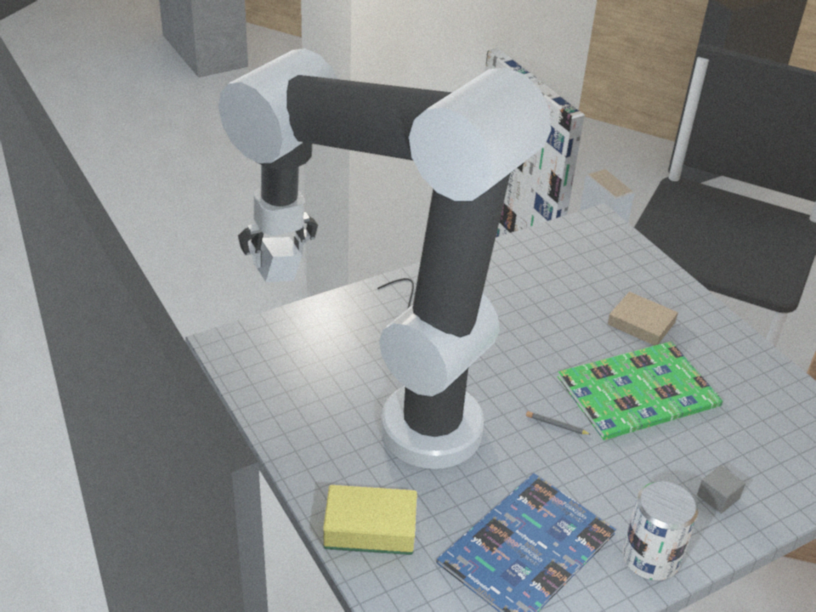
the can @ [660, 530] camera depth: 4.2ft
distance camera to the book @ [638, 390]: 5.2ft
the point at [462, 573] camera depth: 4.4ft
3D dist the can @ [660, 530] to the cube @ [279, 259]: 2.1ft
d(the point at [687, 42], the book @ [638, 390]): 8.1ft
